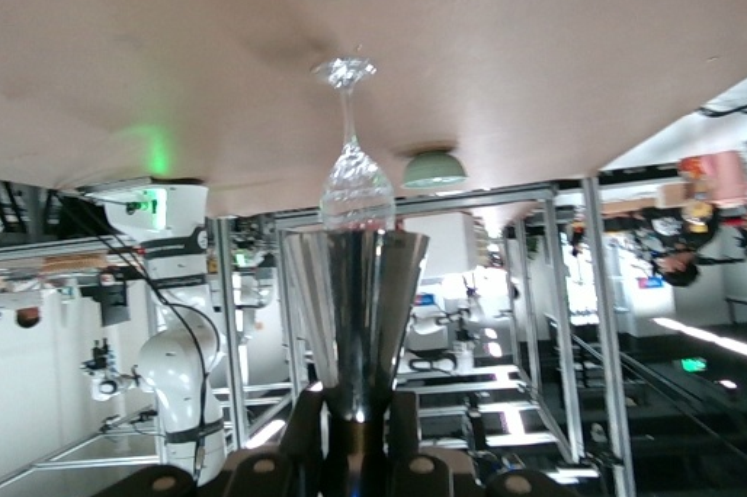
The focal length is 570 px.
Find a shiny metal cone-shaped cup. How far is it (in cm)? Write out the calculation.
Position in the image: (355, 279)
Edges: (356, 231), (356, 420)
Size in pixels = 420 − 231 = 189 px
True size ≈ 4.8 cm
Distance from the camera = focal length × true size / size in pixels = 570 × 4.8 / 189 = 14.5 cm
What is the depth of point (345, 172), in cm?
60.4
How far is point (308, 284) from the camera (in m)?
0.143
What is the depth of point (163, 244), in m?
1.108
